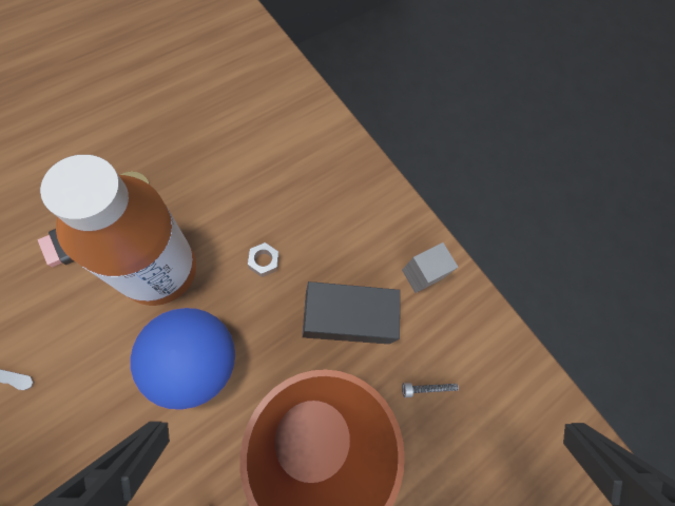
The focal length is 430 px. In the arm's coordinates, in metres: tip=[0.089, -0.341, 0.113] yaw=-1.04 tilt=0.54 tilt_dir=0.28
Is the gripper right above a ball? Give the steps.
Ball: at (182, 358)
Where the gripper would land: (317, 414)
Error right in the picture ~ -0.074 m
Error up in the picture ~ 0.028 m
Picture right, in the arm's axes = (cos(yaw), sin(yaw)) = (cos(-1.04), sin(-1.04)) = (0.506, -0.862)
Picture up, in the arm's axes = (-sin(yaw), cos(yaw)) = (0.862, 0.506)
Move = error right * picture right + error up * picture up = -0.074 * (0.506, -0.862) + 0.028 * (0.862, 0.506) = (-0.013, 0.078) m
Goal = tip + move = (0.089, -0.341) + (-0.013, 0.078) = (0.076, -0.263) m
Length of the move = sqrt((-0.013)**2 + 0.078**2) = 0.079 m
Lined up (within 0.02 m)? 0.079 >= 0.02, so no
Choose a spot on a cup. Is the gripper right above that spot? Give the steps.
Cup: at (322, 445)
Where the gripper would land: (317, 414)
Error right in the picture ~ 0.003 m
Error up in the picture ~ -0.018 m
Picture right, in the arm's axes = (cos(yaw), sin(yaw)) = (cos(-1.04), sin(-1.04)) = (0.506, -0.862)
Picture up, in the arm's axes = (-sin(yaw), cos(yaw)) = (0.862, 0.506)
Move = error right * picture right + error up * picture up = 0.003 * (0.506, -0.862) + (-0.018) * (0.862, 0.506) = (-0.014, -0.012) m
Goal = tip + move = (0.089, -0.341) + (-0.014, -0.012) = (0.075, -0.353) m
Length of the move = sqrt((-0.014)**2 + (-0.012)**2) = 0.018 m
Lined up (within 0.02 m)? 0.018 < 0.02, so yes
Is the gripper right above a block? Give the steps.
Block: at (351, 313)
Where the gripper would land: (317, 414)
Error right in the picture ~ 0.019 m
Error up in the picture ~ 0.060 m
Picture right, in the arm's axes = (cos(yaw), sin(yaw)) = (cos(-1.04), sin(-1.04)) = (0.506, -0.862)
Picture up, in the arm's axes = (-sin(yaw), cos(yaw)) = (0.862, 0.506)
Move = error right * picture right + error up * picture up = 0.019 * (0.506, -0.862) + 0.060 * (0.862, 0.506) = (0.061, 0.014) m
Goal = tip + move = (0.089, -0.341) + (0.061, 0.014) = (0.150, -0.327) m
Length of the move = sqrt(0.061**2 + 0.014**2) = 0.063 m
Lined up (within 0.02 m)? 0.063 >= 0.02, so no
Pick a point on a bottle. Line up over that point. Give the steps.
Bottle: at (118, 230)
Where the gripper would land: (317, 414)
Error right in the picture ~ -0.099 m
Error up in the picture ~ 0.081 m
Picture right, in the arm's axes = (cos(yaw), sin(yaw)) = (cos(-1.04), sin(-1.04)) = (0.506, -0.862)
Picture up, in the arm's axes = (-sin(yaw), cos(yaw)) = (0.862, 0.506)
Move = error right * picture right + error up * picture up = -0.099 * (0.506, -0.862) + 0.081 * (0.862, 0.506) = (0.020, 0.126) m
Goal = tip + move = (0.089, -0.341) + (0.020, 0.126) = (0.109, -0.215) m
Length of the move = sqrt(0.020**2 + 0.126**2) = 0.128 m
Lined up before the move (within 0.02 m)? 0.128 >= 0.02, so no
